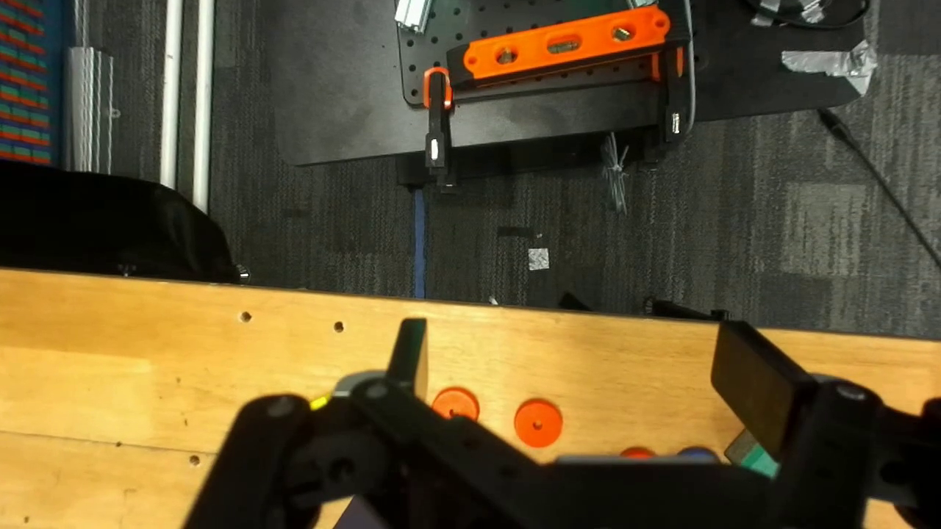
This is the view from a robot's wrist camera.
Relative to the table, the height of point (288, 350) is 0 mm.
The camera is 424 mm above the table.
